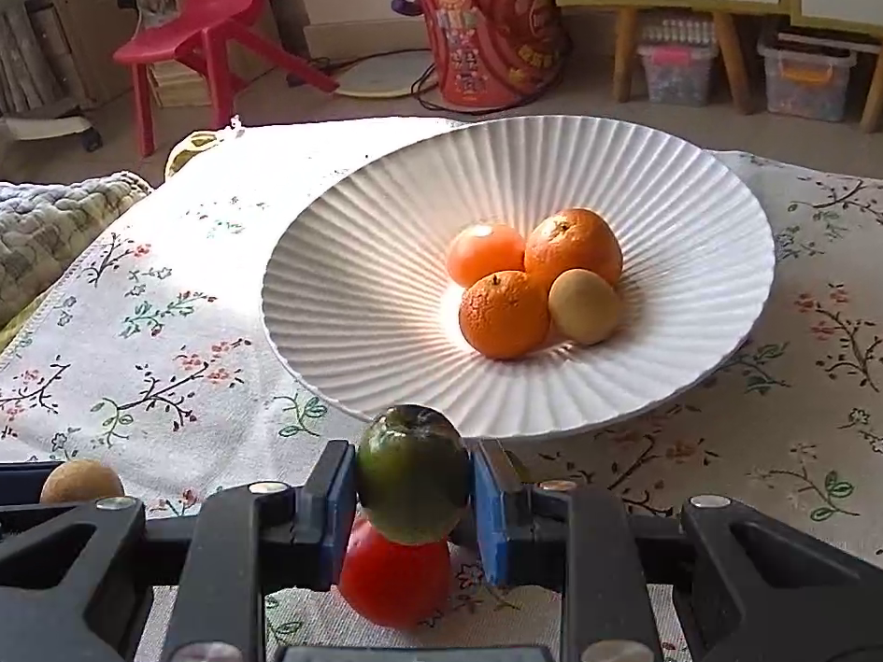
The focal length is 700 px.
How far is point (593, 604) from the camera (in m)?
0.066
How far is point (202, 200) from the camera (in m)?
0.422
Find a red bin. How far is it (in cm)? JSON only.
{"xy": [497, 41], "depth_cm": 117.5}
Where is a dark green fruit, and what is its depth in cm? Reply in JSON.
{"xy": [408, 454], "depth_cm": 13.4}
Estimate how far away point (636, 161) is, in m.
0.317
